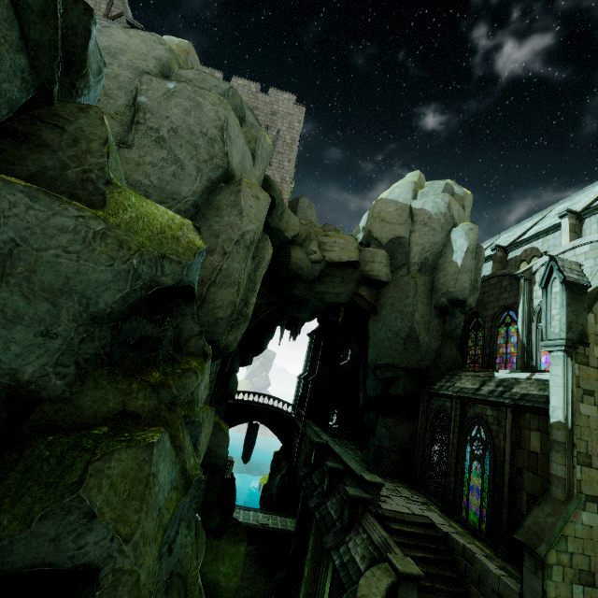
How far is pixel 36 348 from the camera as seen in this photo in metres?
4.11

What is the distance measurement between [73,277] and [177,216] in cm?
268

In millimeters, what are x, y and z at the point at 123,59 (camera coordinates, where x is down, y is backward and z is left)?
(-8147, -10164, 5956)

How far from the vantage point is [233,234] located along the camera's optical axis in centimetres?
893

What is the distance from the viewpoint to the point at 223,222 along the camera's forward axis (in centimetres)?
912

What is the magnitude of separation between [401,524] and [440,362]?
9959 mm

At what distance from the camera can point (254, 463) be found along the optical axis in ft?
237

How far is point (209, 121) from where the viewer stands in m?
9.49

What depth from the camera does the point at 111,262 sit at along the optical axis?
4.53m

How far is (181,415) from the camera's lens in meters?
5.56

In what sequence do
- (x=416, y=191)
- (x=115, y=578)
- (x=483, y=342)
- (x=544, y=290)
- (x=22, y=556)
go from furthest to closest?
1. (x=416, y=191)
2. (x=483, y=342)
3. (x=544, y=290)
4. (x=115, y=578)
5. (x=22, y=556)

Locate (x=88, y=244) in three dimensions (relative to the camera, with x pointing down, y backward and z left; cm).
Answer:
(-80, -439, 310)

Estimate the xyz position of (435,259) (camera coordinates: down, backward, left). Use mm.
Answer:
(-2756, -20750, -9500)

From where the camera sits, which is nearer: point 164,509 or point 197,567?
point 164,509

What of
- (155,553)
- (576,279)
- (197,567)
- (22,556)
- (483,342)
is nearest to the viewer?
(22,556)

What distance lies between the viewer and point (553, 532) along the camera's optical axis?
9.00 meters

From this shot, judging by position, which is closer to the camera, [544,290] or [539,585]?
[539,585]

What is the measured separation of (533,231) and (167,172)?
28765 millimetres

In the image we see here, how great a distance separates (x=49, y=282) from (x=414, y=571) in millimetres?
13188

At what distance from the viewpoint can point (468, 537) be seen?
41.4 ft

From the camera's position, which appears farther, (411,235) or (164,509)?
(411,235)

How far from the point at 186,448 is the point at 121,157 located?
26.2 ft

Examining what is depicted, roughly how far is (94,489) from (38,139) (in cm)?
548
